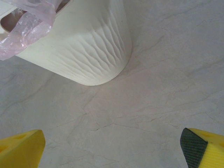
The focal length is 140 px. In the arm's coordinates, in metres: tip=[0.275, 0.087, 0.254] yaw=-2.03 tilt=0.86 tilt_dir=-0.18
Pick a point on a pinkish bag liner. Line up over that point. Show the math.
Pinkish bag liner: at (24, 24)
Spot straight below the gripper: (146, 135)
Gap right in the picture ~ -0.085 m
Gap up in the picture ~ 0.107 m
Picture right, in the arm's axes = (cos(yaw), sin(yaw)) = (cos(-2.03), sin(-2.03)) = (-0.443, -0.896)
Picture up, in the arm's axes = (-sin(yaw), cos(yaw)) = (0.896, -0.443)
Move = gap right * picture right + gap up * picture up = -0.085 * (-0.443, -0.896) + 0.107 * (0.896, -0.443) = (0.134, 0.029) m
Goal = tip + move = (0.275, 0.087) + (0.134, 0.029) = (0.409, 0.116) m
Distance to move = sqrt(0.134**2 + 0.029**2) = 0.137 m
Lined up to begin with (within 0.02 m)? 0.137 >= 0.02, so no
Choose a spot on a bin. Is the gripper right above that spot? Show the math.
Bin: at (87, 45)
Spot straight below the gripper: (146, 135)
Gap right in the picture ~ -0.058 m
Gap up in the picture ~ 0.131 m
Picture right, in the arm's axes = (cos(yaw), sin(yaw)) = (cos(-2.03), sin(-2.03)) = (-0.443, -0.896)
Picture up, in the arm's axes = (-sin(yaw), cos(yaw)) = (0.896, -0.443)
Move = gap right * picture right + gap up * picture up = -0.058 * (-0.443, -0.896) + 0.131 * (0.896, -0.443) = (0.143, -0.006) m
Goal = tip + move = (0.275, 0.087) + (0.143, -0.006) = (0.418, 0.081) m
Distance to move = sqrt(0.143**2 + (-0.006)**2) = 0.143 m
Lined up (within 0.02 m)? 0.143 >= 0.02, so no
